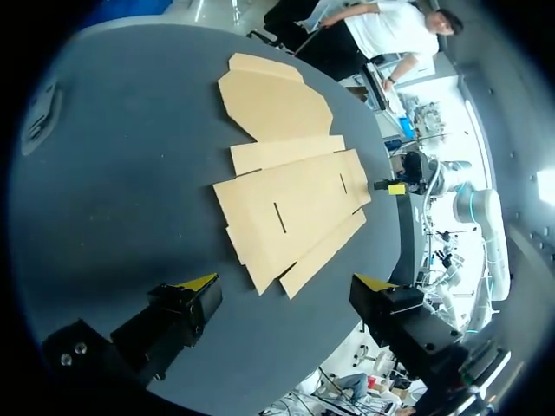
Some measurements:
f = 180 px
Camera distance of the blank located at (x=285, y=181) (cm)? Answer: 26 centimeters
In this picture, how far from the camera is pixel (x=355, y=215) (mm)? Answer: 398 millimeters
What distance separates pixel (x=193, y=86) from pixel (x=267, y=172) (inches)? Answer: 6 inches
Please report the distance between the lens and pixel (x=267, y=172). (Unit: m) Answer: 0.24 meters
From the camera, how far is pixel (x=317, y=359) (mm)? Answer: 282 millimeters
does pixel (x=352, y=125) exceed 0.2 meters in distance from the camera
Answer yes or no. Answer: Yes
